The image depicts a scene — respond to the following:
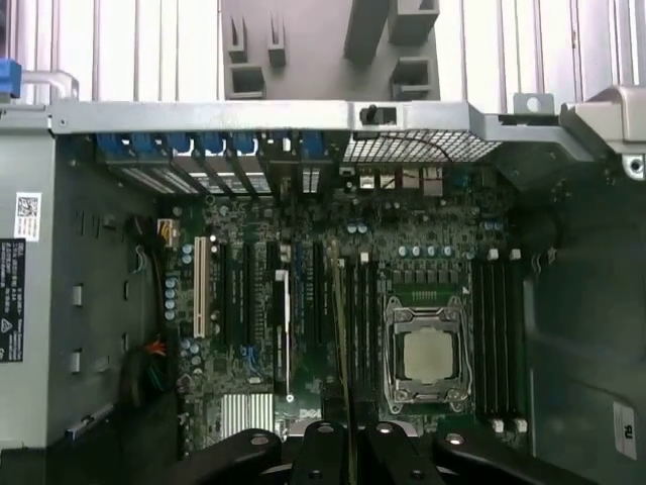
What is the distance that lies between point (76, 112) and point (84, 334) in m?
0.128

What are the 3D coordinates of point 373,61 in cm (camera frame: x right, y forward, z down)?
(5.1, 38.5, -18.1)

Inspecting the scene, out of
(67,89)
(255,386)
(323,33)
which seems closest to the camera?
(67,89)

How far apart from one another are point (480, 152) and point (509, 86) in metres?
0.140

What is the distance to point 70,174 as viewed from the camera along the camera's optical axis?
224 millimetres

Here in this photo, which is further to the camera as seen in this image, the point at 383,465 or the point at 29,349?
the point at 29,349

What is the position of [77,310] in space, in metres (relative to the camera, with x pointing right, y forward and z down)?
(-0.143, 0.232, 0.036)

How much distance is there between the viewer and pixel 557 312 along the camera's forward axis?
1.045 feet

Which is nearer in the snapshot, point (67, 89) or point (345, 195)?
point (67, 89)

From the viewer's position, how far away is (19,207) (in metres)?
0.209

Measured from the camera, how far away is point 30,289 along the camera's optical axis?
20.7 centimetres

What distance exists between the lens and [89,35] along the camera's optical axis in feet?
1.253

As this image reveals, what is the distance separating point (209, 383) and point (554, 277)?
303 millimetres

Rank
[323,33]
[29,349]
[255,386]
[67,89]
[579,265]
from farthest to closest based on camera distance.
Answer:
[323,33], [255,386], [579,265], [67,89], [29,349]

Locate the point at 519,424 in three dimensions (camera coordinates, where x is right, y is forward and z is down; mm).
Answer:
(169, 338, 151)

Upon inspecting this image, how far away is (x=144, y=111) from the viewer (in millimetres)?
209

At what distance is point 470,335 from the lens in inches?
14.13

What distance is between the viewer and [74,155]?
22.7 centimetres

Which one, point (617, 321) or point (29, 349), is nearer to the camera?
point (29, 349)

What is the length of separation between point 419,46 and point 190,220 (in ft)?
0.903

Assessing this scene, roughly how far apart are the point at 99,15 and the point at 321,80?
225 mm

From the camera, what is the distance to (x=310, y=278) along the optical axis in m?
0.357

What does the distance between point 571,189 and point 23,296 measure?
13.98 inches
